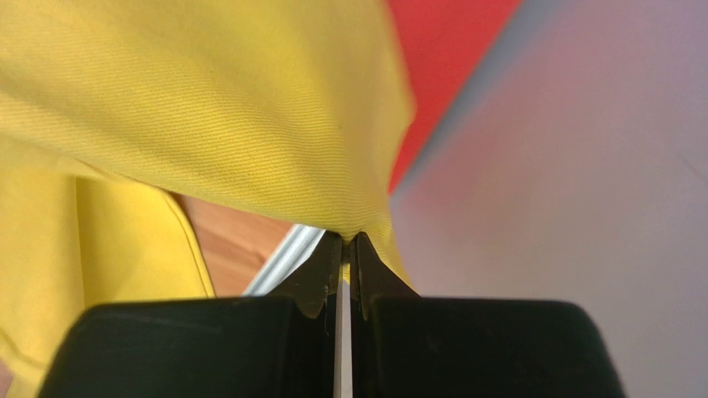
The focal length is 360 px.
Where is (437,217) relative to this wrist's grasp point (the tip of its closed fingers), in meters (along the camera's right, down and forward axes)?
(0.091, 0.003, 0.215)

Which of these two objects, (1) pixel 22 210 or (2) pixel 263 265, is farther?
(2) pixel 263 265

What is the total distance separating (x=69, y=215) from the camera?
302 mm

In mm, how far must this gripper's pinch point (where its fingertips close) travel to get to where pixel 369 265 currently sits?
47

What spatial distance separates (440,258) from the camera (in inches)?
13.90

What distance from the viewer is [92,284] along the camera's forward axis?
0.325 meters

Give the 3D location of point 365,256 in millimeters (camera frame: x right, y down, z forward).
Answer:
(5, 18, 110)

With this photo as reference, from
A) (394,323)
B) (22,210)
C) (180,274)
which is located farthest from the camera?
(180,274)

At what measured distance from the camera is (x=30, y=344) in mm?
305

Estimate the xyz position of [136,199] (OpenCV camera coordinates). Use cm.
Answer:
(-19.2, 0.2, 31.9)

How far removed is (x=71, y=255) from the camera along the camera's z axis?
1.014ft

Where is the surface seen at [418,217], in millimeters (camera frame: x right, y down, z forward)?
(73, 20, 372)

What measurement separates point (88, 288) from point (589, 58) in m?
0.529

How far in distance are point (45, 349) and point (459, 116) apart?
0.446 meters

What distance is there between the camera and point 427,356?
31 millimetres

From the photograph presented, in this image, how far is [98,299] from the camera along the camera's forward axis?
328 mm

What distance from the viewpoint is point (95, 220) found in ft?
1.044

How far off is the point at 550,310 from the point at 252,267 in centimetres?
36.3

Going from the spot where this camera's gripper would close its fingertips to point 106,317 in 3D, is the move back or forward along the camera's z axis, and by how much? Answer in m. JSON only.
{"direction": "back", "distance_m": 0.116}

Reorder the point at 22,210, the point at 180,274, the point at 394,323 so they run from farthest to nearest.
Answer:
the point at 180,274 → the point at 22,210 → the point at 394,323

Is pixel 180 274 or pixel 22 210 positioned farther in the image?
pixel 180 274

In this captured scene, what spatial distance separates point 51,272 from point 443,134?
385mm

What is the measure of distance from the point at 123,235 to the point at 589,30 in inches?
19.55

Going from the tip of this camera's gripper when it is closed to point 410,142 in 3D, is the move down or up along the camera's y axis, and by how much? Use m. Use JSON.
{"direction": "up", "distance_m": 0.075}

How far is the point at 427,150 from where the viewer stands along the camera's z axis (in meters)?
0.382

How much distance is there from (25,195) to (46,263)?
0.199 feet

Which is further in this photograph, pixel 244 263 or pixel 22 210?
pixel 244 263
